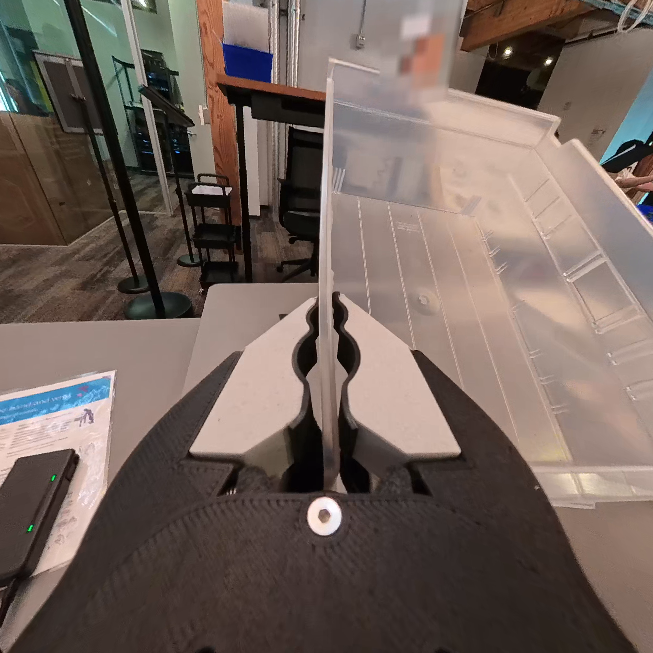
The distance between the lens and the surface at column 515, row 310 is 24.4cm.
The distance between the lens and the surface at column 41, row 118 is 221.7cm.
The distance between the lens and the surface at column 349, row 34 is 341.4cm.
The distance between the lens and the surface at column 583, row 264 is 20.3cm.
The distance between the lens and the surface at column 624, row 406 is 17.2cm.
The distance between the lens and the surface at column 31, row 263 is 215.2cm.
